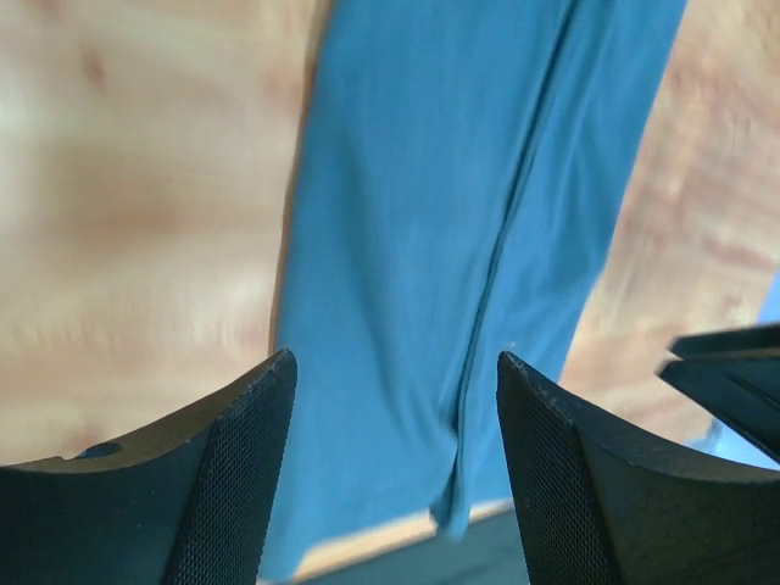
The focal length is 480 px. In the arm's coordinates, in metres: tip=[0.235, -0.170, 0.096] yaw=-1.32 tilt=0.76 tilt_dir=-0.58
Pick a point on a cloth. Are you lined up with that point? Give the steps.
Cloth: pixel (475, 127)
Spot straight below the gripper: (285, 282)
Error right in the picture: about 0.106 m
Error up in the picture: about 0.065 m
Picture right, in the arm's axes = (cos(yaw), sin(yaw)) = (cos(-1.32), sin(-1.32)) = (0.248, -0.969)
Picture up, in the arm's axes = (-sin(yaw), cos(yaw)) = (0.969, 0.248)
Move = error right * picture right + error up * picture up = 0.106 * (0.248, -0.969) + 0.065 * (0.969, 0.248) = (0.089, -0.087) m
Target = tip + move = (0.235, -0.170) + (0.089, -0.087) = (0.324, -0.257) m
Distance to move = sqrt(0.089^2 + (-0.087)^2) = 0.124 m
Lined up (within 0.02 m)? 0.124 >= 0.02, so no
